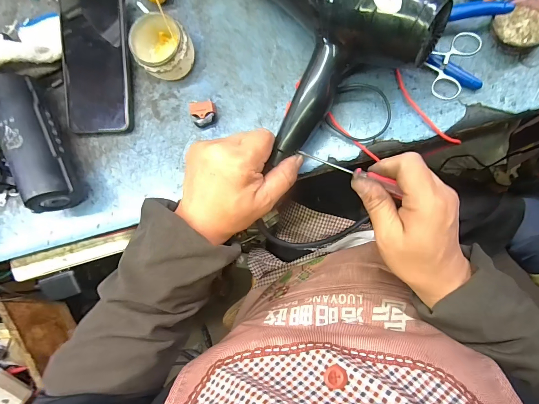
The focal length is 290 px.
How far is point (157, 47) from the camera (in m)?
0.305
